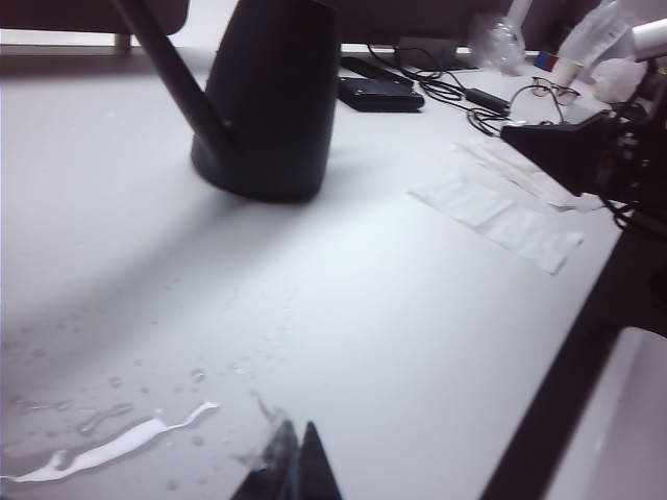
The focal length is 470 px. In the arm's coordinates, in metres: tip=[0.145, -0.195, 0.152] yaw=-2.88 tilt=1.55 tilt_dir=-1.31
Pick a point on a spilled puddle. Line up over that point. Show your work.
Spilled puddle: at (105, 454)
Where the gripper would land: below the image
Gap right in the image ≈ -0.074 m
Gap up in the image ≈ 0.079 m
Image right, in the arm's axes = (cos(yaw), sin(yaw)) = (cos(-2.88), sin(-2.88)) = (-0.966, -0.259)
Image up, in the arm's axes = (-sin(yaw), cos(yaw)) = (0.259, -0.966)
Move = gap right × image right + gap up × image up = -0.074 × (-0.966, -0.259) + 0.079 × (0.259, -0.966) = (0.092, -0.057) m
Goal = tip + move = (0.145, -0.195) + (0.092, -0.057) = (0.237, -0.252) m
Length of the move = √(0.092² + (-0.057)²) = 0.108 m
Lined up to begin with (within 0.02 m)? 0.108 ≥ 0.02, so no
